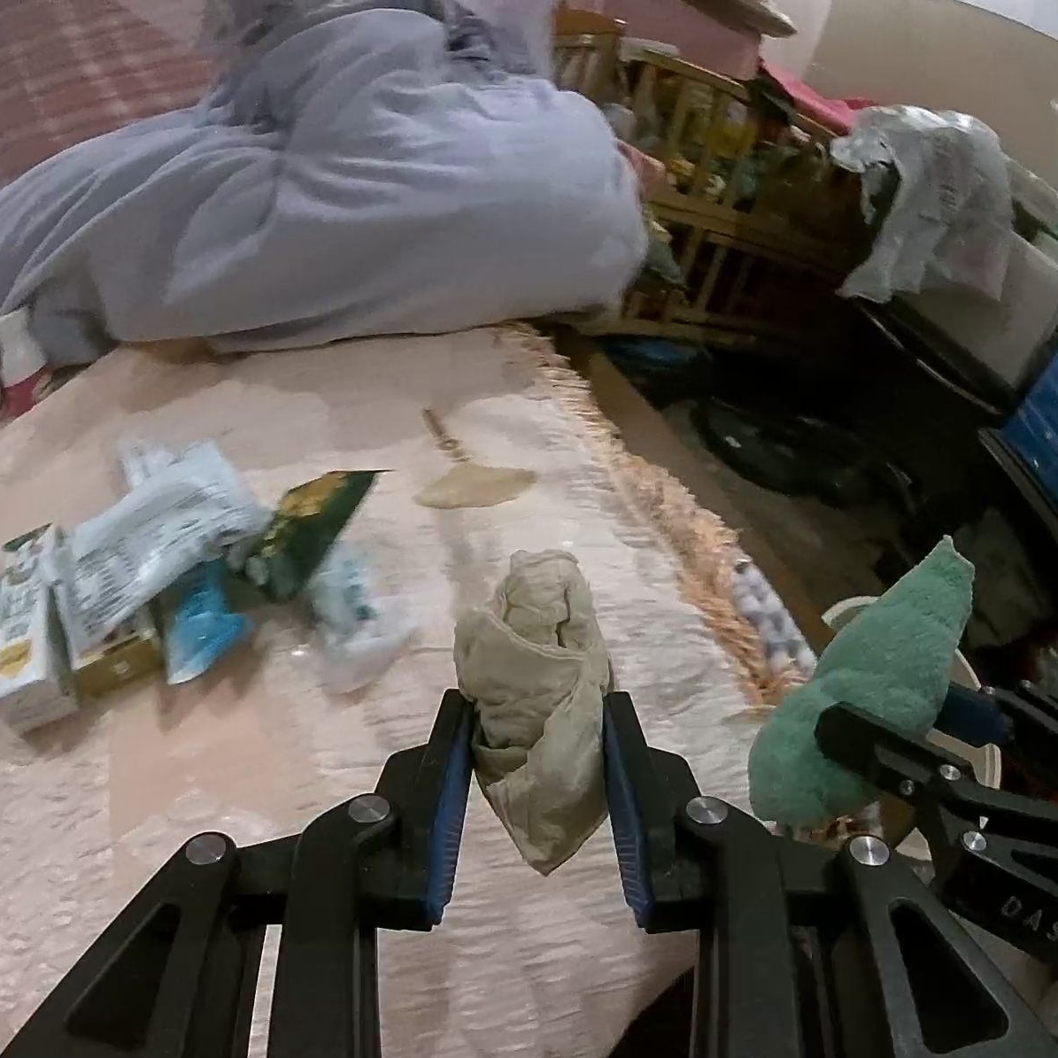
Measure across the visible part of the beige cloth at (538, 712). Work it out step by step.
True size: about 2.5 cm
Edges: (477, 724), (602, 701)
Apparent size = sqrt((602 - 477)^2 + (724 - 701)^2) = 127 px
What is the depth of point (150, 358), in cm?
35.2
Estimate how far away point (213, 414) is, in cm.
34.2
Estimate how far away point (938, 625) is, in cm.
13.8
